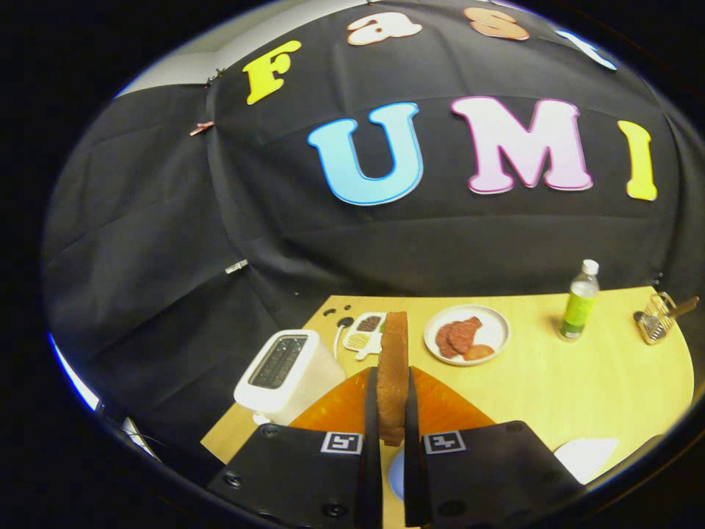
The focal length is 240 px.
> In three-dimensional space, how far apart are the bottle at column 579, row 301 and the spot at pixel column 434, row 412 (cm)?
~43.8 cm
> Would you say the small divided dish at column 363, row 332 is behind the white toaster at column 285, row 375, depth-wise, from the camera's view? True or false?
true
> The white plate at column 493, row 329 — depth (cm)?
~47.7 cm
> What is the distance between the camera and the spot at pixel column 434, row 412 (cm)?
~8.4 cm
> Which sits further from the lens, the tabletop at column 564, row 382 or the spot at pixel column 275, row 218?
the spot at pixel column 275, row 218
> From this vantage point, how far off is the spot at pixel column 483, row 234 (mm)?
~568 mm
